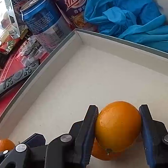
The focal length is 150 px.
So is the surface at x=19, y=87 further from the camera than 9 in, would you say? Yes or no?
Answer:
yes
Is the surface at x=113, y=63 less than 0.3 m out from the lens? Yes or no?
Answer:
yes
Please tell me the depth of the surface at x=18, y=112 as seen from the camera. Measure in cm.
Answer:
23.1 cm from the camera.
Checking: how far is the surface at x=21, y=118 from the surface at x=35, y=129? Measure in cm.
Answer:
My estimate is 4.3 cm.
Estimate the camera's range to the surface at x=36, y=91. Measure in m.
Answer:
Around 0.241 m.
